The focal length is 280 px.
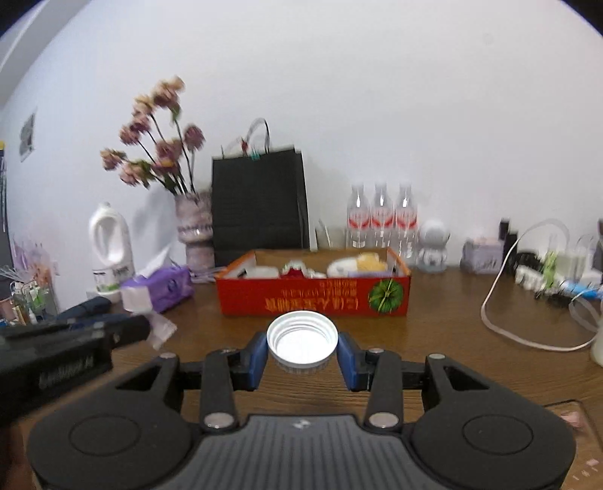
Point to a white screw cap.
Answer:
(301, 332)

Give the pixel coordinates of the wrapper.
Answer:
(160, 330)

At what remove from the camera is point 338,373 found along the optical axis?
0.302 m

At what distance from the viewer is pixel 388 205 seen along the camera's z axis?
69.2cm

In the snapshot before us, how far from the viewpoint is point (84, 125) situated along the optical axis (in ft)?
2.969

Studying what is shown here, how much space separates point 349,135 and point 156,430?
2.540 ft

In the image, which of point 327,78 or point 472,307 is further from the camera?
point 327,78

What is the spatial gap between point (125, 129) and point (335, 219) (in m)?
0.678

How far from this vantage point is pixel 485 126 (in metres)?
0.580

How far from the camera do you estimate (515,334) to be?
324mm

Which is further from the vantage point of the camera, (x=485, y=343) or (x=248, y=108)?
(x=248, y=108)

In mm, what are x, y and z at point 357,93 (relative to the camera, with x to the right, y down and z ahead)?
(148, -488, 650)

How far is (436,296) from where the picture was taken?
49.8cm

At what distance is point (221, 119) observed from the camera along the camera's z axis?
0.759 metres

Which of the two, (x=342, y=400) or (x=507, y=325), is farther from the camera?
(x=507, y=325)

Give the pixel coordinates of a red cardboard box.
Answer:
[312,299]

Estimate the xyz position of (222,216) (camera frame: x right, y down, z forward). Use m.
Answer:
(-0.213, -0.146, 0.716)

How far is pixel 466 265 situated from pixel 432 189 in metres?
0.222

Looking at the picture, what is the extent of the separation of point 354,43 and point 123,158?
768mm

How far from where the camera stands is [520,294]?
17.92 inches
